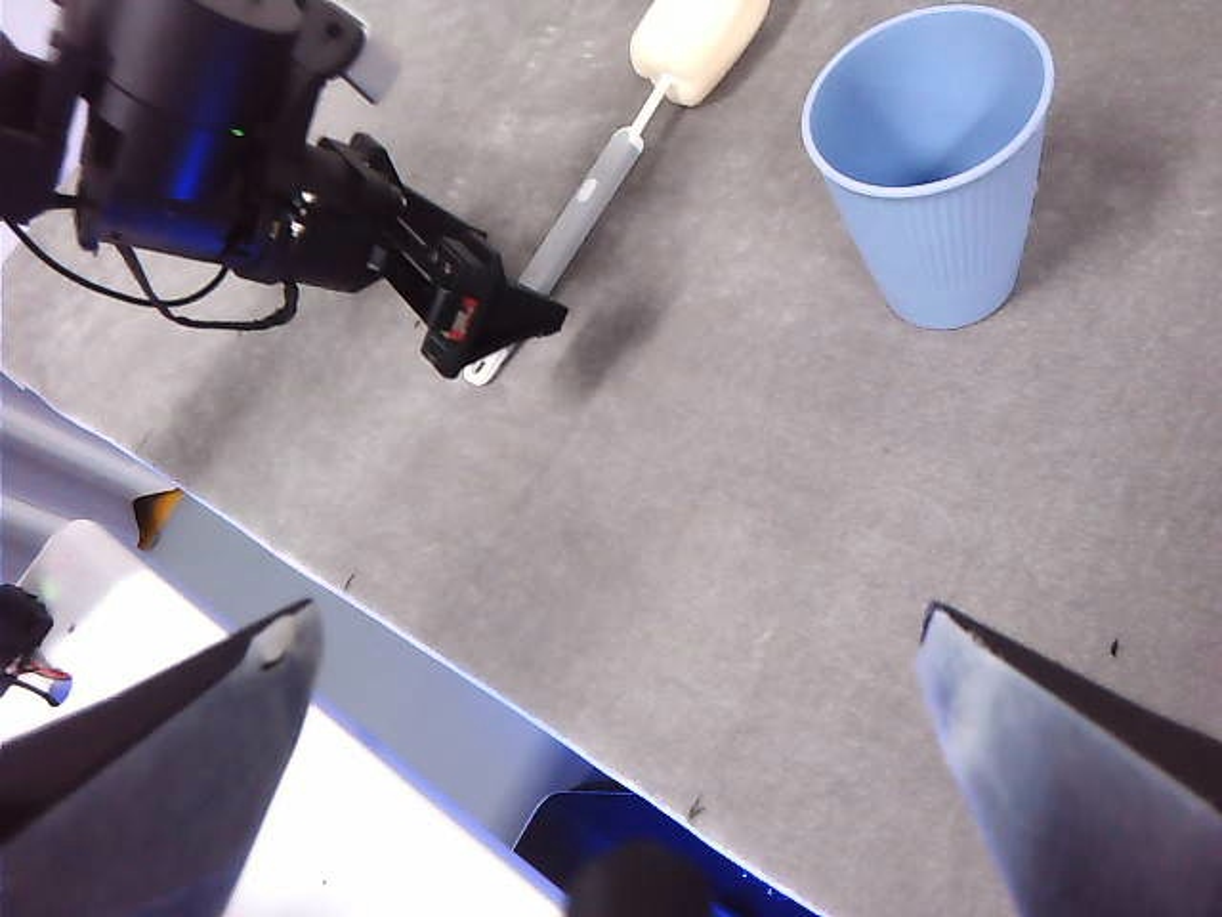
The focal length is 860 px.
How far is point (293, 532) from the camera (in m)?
0.484
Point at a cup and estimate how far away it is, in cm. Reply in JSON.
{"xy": [923, 119], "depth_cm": 34.9}
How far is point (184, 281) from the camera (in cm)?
62.6
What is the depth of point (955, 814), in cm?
29.9
